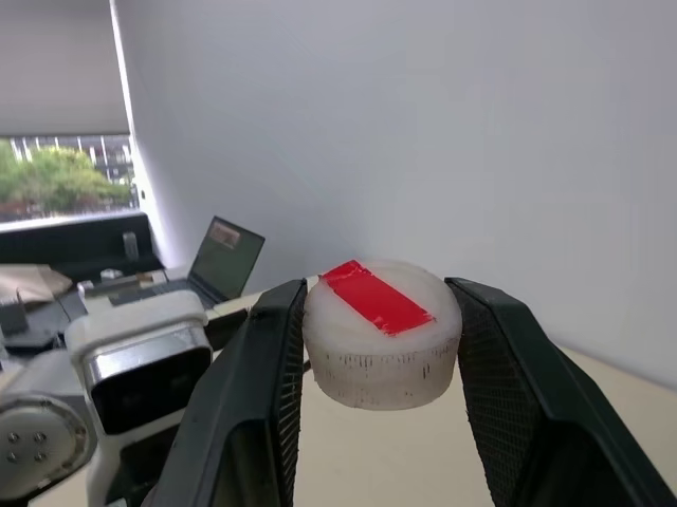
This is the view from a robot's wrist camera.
range to the point at (84, 357) (cm) = 14
camera-to-point at (276, 468) distance (cm) = 6
more remote of the point at (479, 310) and the point at (305, 80) = point at (305, 80)
the point at (534, 321) range from camera (cm) = 7
